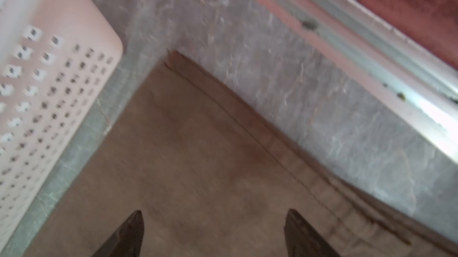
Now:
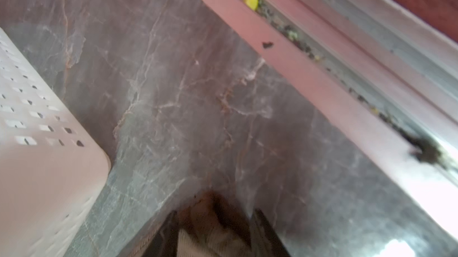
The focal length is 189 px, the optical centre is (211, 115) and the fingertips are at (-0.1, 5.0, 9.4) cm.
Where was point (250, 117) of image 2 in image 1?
[216, 6]
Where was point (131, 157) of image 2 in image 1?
[138, 45]
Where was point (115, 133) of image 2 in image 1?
[126, 32]
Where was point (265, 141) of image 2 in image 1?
[224, 18]
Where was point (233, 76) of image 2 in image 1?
out of view
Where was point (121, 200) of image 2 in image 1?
[130, 76]
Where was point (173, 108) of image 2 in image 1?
[169, 8]
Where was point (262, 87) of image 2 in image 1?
out of view
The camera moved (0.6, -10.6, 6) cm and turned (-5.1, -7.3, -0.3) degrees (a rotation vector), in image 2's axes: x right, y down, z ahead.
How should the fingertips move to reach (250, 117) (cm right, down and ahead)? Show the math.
Match in image 1: (216, 6)
Lens distortion: small, but non-square pixels can throw off triangulation
Estimated depth ≈ 9.7 cm
Right of the camera = (x - centre x) × depth / focal length = (250 - 211) × 9.7 / 189 = 2.0 cm
Down from the camera = (y - centre y) × depth / focal length = (117 - 115) × 9.7 / 189 = 0.1 cm
From the fingertips = (right, down, depth) - fingertips = (2.0, 0.1, 9.7) - (-0.1, 5.0, 9.4) = (2.1, -4.9, 0.3) cm
Between the fingers? no
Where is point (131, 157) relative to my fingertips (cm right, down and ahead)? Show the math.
Match in image 1: (138, 45)
Lens distortion: small
Corrected for the turn = (138, 45) rotated by (5.1, 7.3, 0.3) degrees = (163, 28)
Shift in y = 28 - 157 = -129 px
Pixels from centre = 28 - 115 = -87 px
Depth = (focal length × move down - pixels from centre × move ahead) / shift = (189 × (-10.6) - (-87) × 6) / (-129) = (-2003.4 - (-522)) / (-129) = -1481.4 / (-129) = 11.5 cm
Right of the camera ≈ -4.9 cm
Down from the camera ≈ 2.4 cm
From the fingertips = (right, down, depth) - fingertips = (-4.9, 2.4, 11.5) - (-0.1, 5.0, 9.4) = (-4.8, -2.6, 2.1) cm
Between the fingers? no
